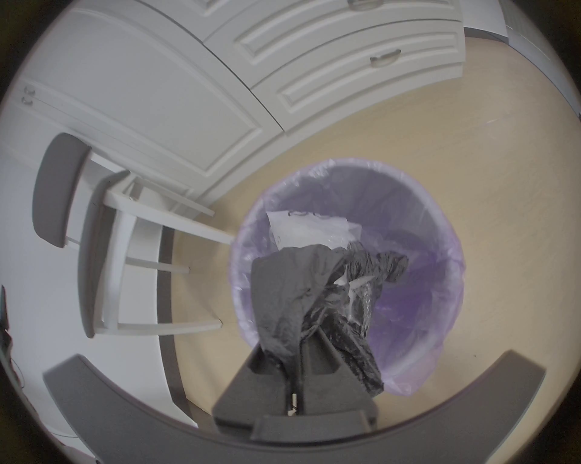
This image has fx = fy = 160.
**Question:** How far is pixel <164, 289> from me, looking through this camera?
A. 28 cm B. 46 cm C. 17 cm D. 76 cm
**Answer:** D.

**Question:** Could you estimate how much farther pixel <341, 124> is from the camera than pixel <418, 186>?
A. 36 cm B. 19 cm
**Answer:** A.

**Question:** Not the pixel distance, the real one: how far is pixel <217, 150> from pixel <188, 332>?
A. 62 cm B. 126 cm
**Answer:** A.

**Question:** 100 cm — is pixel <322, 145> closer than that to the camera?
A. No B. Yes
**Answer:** B.

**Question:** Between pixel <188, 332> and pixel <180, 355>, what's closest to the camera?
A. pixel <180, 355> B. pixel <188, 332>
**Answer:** B.

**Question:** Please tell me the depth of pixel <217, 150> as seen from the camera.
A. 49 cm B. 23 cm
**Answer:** A.

